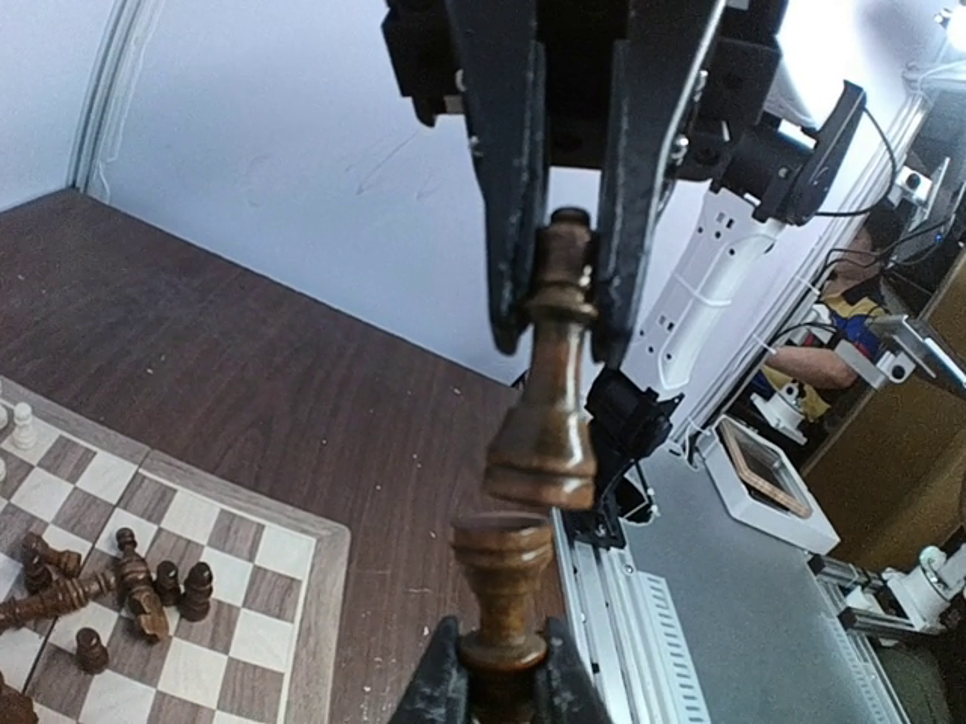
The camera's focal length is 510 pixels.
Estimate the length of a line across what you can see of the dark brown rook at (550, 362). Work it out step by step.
Physical size ≈ 4.6 cm
Edges: (536, 506), (566, 211)
Size in the image = √((566 − 536)² + (506 − 211)²) = 297 px
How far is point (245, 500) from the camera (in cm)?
28.5
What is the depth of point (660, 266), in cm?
65.3
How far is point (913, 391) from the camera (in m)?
2.046
